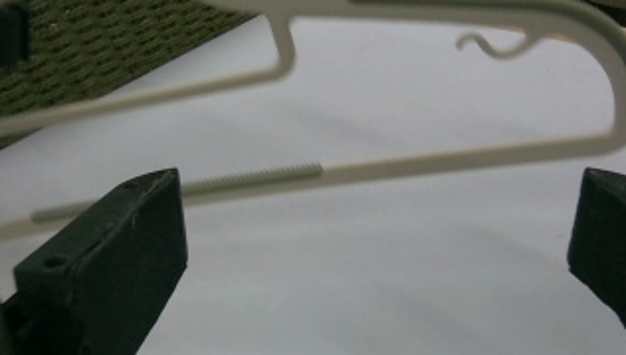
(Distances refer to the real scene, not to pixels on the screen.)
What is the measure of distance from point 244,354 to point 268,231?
76 mm

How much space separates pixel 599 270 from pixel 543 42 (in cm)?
36.6

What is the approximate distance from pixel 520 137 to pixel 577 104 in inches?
2.45

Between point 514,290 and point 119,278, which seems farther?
point 514,290

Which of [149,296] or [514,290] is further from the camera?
[514,290]

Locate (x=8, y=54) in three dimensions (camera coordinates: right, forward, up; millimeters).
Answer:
(-114, 165, 46)

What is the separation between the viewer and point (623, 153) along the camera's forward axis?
26.6 centimetres

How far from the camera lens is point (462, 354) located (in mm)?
195

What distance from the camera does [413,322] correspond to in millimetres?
211

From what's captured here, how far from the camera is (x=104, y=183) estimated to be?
1.090 feet

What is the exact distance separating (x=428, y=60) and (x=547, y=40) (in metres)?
0.113

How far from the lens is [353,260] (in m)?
0.243

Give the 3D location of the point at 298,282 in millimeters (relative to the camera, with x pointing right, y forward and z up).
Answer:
(-8, 238, -57)

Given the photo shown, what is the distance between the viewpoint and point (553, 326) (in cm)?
19.6

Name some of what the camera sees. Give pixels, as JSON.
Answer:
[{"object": "hanger", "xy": [474, 14]}]

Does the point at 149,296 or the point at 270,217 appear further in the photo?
the point at 270,217

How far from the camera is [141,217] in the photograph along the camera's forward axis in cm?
7.7

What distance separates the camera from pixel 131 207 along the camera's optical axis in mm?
76
